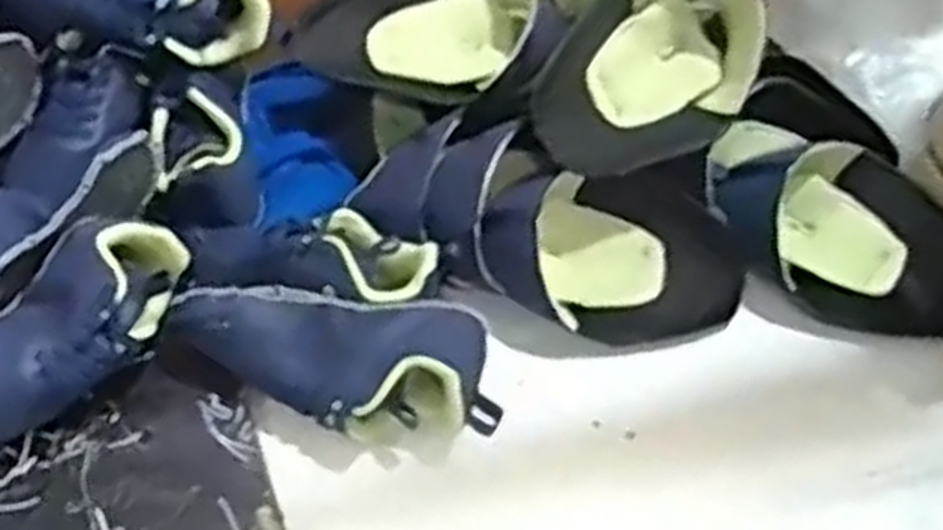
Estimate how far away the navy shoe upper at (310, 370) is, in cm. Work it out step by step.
Endpoints: (165, 334), (485, 362)
Actual size ≈ 19.5 cm
Size in pixels = sqrt((485 - 165)^2 + (362 - 334)^2) = 321 px
Focal length ≈ 1160 px
Depth = focal length * actual size / size in pixels = 1160 * 19.5 / 321 = 70.5 cm
